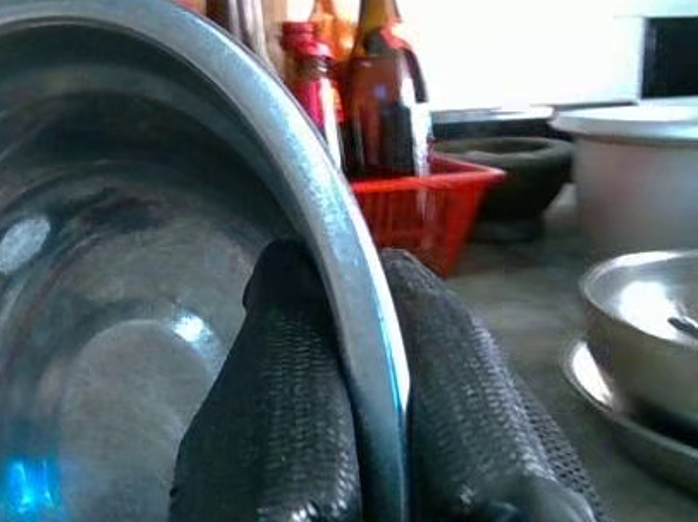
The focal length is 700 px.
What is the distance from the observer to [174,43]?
8.3cm

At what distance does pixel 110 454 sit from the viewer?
5.39 inches

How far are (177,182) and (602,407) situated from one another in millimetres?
223

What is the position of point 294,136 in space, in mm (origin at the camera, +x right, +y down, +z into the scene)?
(-6, -13, 74)

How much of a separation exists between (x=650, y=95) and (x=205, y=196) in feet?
2.755

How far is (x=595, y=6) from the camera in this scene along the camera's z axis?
2.659 ft

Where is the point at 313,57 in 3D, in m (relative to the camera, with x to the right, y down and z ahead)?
(-0.027, -0.153, 0.516)

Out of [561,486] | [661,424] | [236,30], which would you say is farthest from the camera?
[236,30]

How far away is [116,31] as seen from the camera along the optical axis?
0.296 feet

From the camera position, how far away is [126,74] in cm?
11.0

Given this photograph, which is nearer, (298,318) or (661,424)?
(298,318)

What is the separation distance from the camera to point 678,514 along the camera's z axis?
270 millimetres

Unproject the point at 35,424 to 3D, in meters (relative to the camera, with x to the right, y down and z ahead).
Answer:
(-0.066, 0.035, 0.144)

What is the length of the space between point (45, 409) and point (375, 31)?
447 millimetres

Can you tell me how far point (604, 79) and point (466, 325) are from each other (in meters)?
0.839

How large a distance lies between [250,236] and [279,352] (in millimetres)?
62

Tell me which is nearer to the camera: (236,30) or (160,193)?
(160,193)

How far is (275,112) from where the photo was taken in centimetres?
7.6

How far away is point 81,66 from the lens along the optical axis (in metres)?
0.111

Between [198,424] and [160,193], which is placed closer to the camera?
[198,424]

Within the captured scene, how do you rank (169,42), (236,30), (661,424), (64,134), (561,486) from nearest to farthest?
(561,486), (169,42), (64,134), (661,424), (236,30)

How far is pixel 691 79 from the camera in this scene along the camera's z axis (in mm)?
865

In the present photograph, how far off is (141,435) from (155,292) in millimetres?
28
